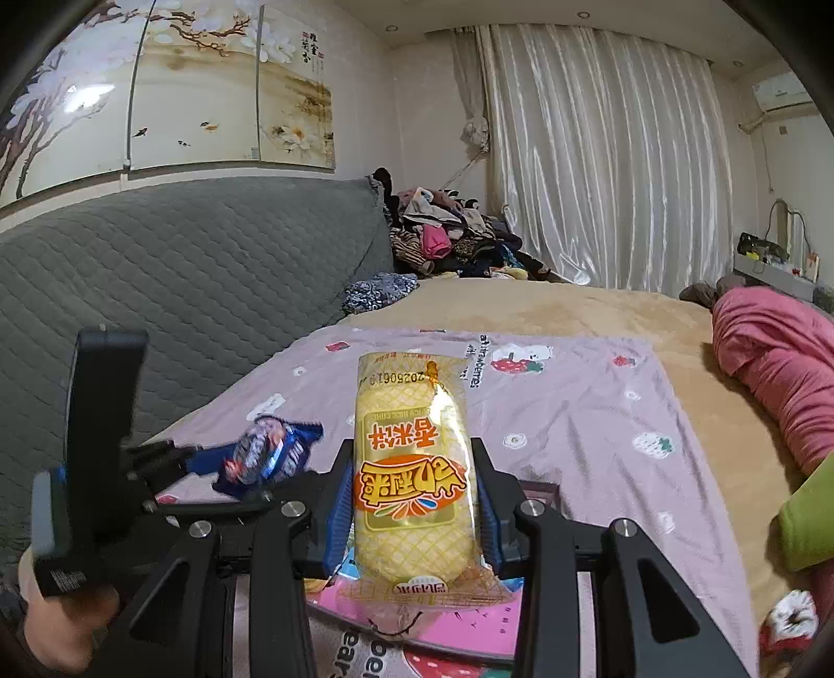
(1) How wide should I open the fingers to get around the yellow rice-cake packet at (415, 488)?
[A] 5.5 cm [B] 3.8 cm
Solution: B
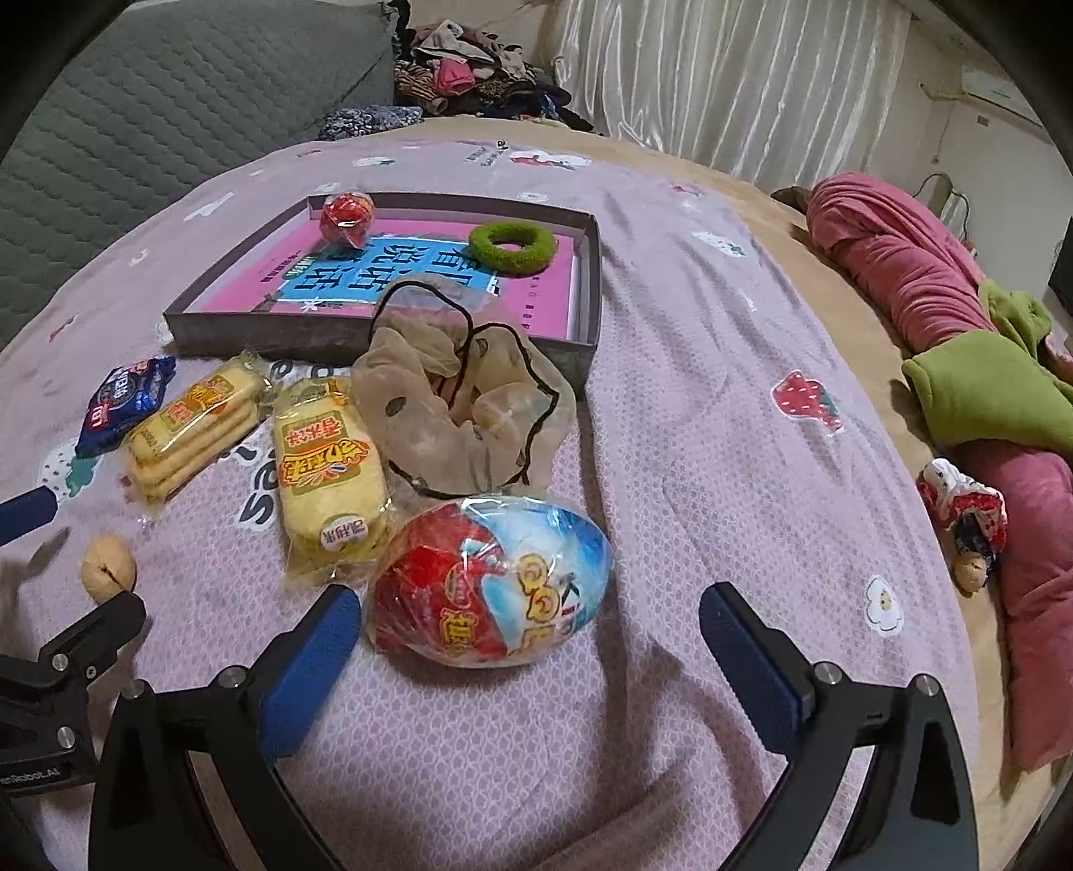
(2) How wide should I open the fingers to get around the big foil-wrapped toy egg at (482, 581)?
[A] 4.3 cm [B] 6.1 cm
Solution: B
